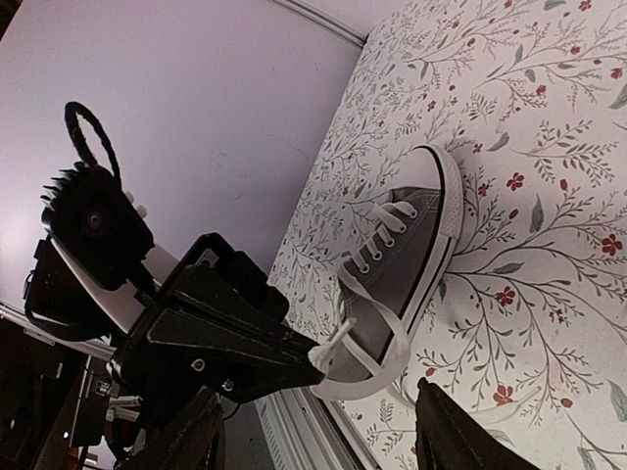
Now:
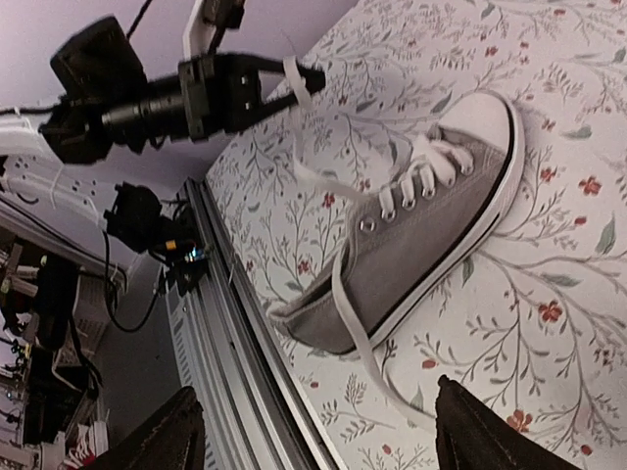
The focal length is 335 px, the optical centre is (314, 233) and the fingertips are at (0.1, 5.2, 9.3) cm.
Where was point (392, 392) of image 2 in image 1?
[410, 403]
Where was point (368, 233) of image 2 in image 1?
[354, 286]
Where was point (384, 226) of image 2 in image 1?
[364, 277]
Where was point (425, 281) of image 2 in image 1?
[408, 310]
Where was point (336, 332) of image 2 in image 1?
[351, 364]
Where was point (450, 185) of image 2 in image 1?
[403, 231]
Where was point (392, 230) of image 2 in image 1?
[371, 278]
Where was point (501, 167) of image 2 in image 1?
[438, 202]
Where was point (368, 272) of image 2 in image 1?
[362, 314]
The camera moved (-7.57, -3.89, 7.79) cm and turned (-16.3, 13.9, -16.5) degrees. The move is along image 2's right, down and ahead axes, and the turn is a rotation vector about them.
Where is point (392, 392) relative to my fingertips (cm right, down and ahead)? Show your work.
Same point in image 1: (410, 403)
Lens distortion: large, but it has little effect on this depth
Corrected for the turn = (410, 403) rotated by (16.3, -13.9, 16.5) degrees = (289, 301)
Shift in x = 289 - 392 = -103 px
Pixels from centre = 289 - 314 = -25 px
Depth = (focal length * move right - pixels from centre * move ahead) / shift = (335 * (-7.57) - (-25) * 7.79) / (-103) = (-2535.95 - (-194.75)) / (-103) = -2341.2 / (-103) = 22.7 cm
Right of the camera ~ 5.8 cm
Down from the camera ~ 12.0 cm
From the fingertips = (right, down, depth) - fingertips = (5.8, 12.0, 22.7) - (0.1, 5.2, 9.3) = (5.7, 6.8, 13.4) cm
Is that point where the fingertips would close? no
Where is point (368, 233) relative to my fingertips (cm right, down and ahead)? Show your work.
Same point in image 1: (354, 286)
Lens distortion: small
Corrected for the turn = (354, 286) rotated by (16.3, -13.9, 16.5) degrees = (270, 188)
Shift in x = 270 - 368 = -98 px
Pixels from centre = 270 - 314 = -44 px
Depth = (focal length * move right - pixels from centre * move ahead) / shift = (335 * (-7.57) - (-44) * 7.79) / (-98) = (-2535.95 - (-342.76)) / (-98) = -2193.19 / (-98) = 22.4 cm
Right of the camera = (x - centre x) * depth / focal length = (368 - 314) * 22.4 / 335 = 3.6 cm
Down from the camera = (y - centre y) * depth / focal length = (233 - 233) * 22.4 / 335 = 0.0 cm
From the fingertips = (right, down, depth) - fingertips = (3.6, 0.0, 22.4) - (0.1, 5.2, 9.3) = (3.5, -5.2, 13.1) cm
Is that point where the fingertips would close? no
